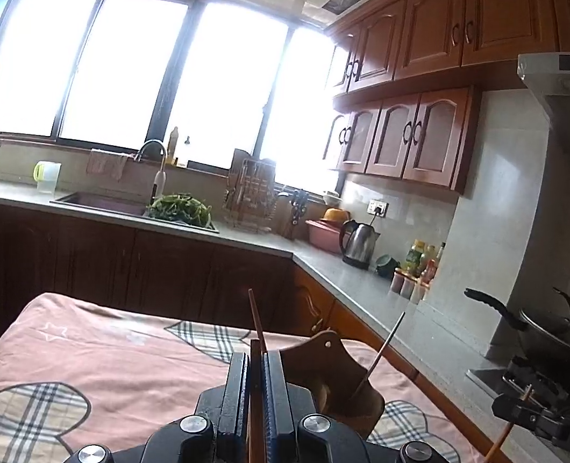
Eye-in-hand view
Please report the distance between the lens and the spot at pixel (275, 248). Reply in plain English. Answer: The depth is 153 cm.
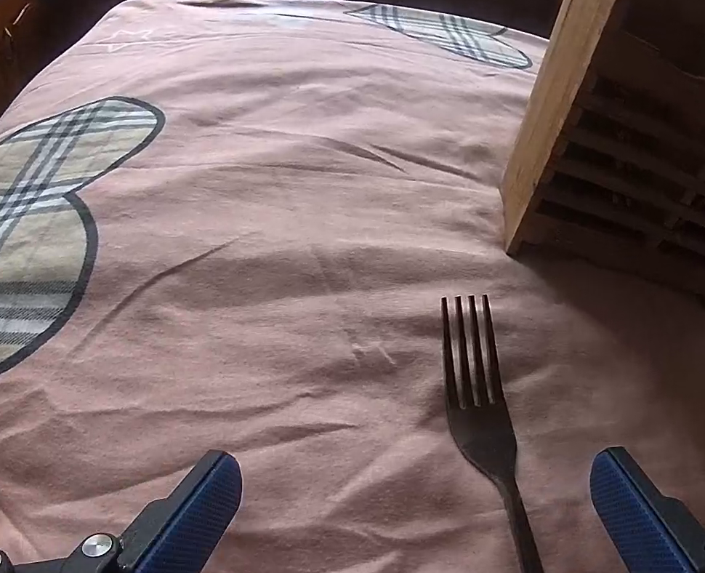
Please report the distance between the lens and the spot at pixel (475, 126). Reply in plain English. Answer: The depth is 27 cm.
